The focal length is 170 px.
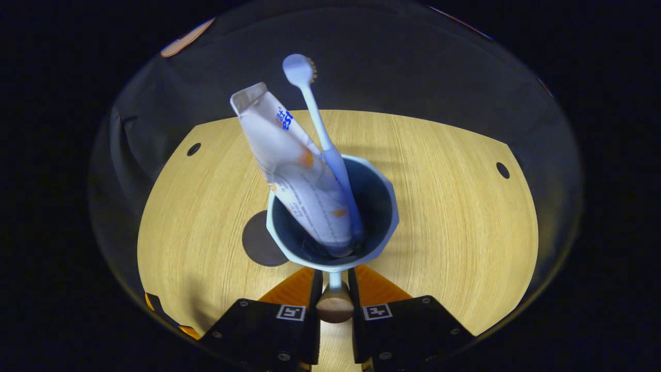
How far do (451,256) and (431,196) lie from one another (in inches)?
4.77

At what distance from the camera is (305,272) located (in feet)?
0.40

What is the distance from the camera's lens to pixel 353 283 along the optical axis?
0.10 m

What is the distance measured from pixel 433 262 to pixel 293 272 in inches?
8.08

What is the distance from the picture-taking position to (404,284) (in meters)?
0.18

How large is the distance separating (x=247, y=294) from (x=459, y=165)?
18.89 inches

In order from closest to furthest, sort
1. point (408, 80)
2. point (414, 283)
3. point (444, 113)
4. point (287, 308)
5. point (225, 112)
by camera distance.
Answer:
point (287, 308) → point (414, 283) → point (408, 80) → point (444, 113) → point (225, 112)

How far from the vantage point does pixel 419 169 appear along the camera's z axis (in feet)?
0.89

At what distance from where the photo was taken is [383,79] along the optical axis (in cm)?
25.7

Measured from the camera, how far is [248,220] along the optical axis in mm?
244

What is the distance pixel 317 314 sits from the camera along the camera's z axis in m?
0.07

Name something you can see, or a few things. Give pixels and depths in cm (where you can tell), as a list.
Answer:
- dark round coaster [261, 240]: 22.4 cm
- cup [382, 222]

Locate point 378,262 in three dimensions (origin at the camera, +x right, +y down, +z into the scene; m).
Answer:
(0.064, 0.112, 0.202)

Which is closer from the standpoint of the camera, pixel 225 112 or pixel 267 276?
pixel 267 276

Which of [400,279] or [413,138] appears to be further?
[413,138]

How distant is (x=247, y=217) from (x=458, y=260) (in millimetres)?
360

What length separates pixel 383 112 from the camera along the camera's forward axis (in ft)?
1.17

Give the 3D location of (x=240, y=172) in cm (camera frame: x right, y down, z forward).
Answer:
(-18.2, -4.1, 29.4)
